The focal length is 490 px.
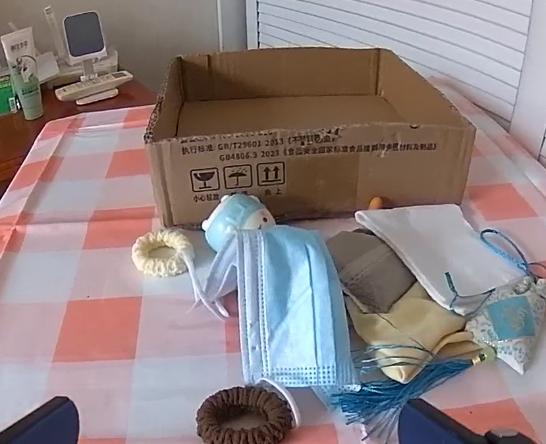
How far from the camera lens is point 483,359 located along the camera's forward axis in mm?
264

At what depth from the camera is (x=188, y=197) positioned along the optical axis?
1.189 ft

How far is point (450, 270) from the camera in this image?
12.77 inches

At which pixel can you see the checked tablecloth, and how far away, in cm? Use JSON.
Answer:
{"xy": [88, 319], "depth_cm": 30.5}

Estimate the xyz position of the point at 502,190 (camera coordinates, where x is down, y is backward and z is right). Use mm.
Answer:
(-35, -430, 217)

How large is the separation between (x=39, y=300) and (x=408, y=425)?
284mm

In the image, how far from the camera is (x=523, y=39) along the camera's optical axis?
53.4cm

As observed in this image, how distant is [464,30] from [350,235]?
45.4cm

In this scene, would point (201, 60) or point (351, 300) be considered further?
point (201, 60)

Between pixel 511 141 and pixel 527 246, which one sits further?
pixel 511 141

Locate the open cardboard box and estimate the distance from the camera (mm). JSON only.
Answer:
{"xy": [310, 159], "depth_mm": 357}

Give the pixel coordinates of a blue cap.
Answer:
(238, 224)

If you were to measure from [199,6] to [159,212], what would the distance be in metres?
0.868

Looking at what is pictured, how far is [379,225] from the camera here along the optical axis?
0.342m

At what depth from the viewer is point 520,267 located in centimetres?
33.2

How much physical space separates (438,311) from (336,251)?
0.074 metres

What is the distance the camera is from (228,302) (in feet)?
1.036

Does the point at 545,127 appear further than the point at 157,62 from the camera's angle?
No

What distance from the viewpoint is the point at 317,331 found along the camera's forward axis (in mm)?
249

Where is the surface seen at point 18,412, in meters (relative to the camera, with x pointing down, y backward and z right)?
(0.107, -0.241, -0.147)
